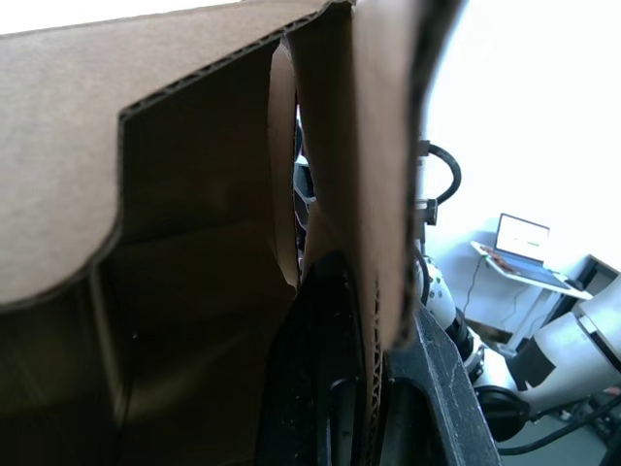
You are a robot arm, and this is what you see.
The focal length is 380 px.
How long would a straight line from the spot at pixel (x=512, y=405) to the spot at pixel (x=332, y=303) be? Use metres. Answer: ~0.332 metres
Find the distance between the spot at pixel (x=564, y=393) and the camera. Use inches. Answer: ~12.2 inches
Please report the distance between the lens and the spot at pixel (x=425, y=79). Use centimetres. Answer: ~4.9 centimetres
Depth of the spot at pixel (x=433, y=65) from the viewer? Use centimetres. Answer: ~4.8 centimetres
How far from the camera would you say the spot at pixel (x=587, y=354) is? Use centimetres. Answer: ~29.8 centimetres
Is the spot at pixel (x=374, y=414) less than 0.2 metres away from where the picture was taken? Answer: yep
